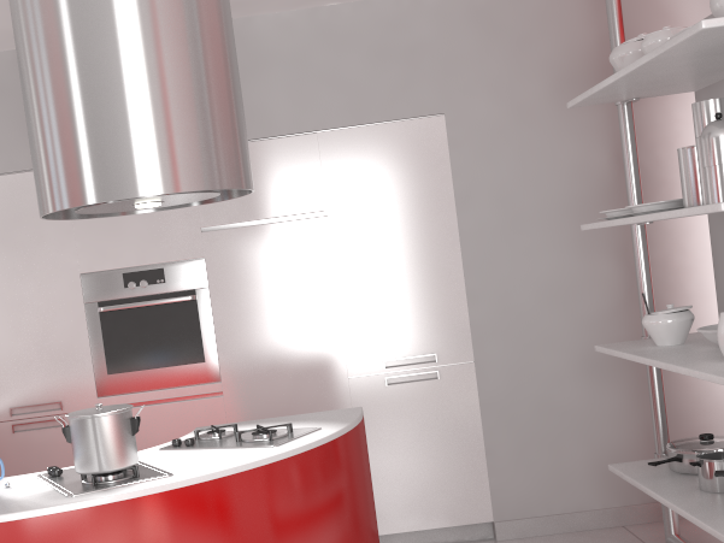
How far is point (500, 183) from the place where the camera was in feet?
16.8

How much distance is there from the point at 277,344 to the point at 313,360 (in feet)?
0.61

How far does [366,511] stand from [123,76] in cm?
163

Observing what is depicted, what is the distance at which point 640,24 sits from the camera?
203 inches

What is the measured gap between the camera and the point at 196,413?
5015 millimetres

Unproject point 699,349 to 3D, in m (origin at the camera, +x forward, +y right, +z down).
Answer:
(4.00, 1.22, 0.29)

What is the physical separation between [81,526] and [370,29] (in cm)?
307

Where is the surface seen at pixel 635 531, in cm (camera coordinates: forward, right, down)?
(501, 126, 121)

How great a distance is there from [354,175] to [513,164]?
2.43 ft

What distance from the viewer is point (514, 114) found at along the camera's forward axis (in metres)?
5.11

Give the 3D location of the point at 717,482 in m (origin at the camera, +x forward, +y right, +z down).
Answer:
(3.91, 1.26, 0.76)

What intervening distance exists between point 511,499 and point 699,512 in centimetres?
151

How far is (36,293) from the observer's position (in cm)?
497

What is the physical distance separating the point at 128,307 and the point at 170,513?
2.29m

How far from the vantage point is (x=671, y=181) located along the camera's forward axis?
5157 mm

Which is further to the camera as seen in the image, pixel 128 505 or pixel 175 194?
pixel 175 194

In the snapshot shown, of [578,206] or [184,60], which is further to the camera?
[578,206]

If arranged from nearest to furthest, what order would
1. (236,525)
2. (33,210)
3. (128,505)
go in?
(128,505), (236,525), (33,210)

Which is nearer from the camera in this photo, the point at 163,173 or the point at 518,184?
the point at 163,173

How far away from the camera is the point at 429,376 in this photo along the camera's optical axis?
5.09 m

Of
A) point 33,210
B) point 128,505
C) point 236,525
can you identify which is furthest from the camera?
point 33,210

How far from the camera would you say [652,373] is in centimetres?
468

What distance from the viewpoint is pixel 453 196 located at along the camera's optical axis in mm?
5092
